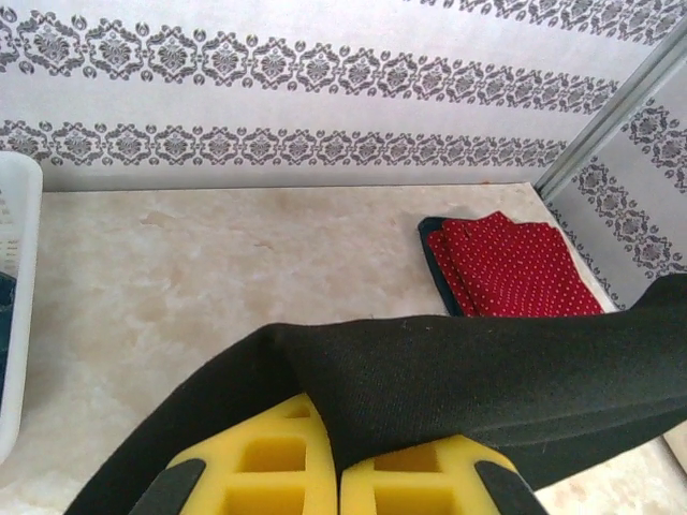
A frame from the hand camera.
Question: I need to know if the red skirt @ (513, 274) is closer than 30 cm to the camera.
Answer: No.

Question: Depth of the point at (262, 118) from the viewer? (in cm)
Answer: 59.3 cm.

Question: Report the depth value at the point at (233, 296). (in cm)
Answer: 55.8 cm.

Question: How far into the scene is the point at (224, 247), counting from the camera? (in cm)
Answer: 59.8 cm.

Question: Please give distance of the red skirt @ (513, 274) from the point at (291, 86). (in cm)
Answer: 42.2 cm.

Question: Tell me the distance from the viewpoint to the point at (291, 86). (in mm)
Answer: 564 mm.

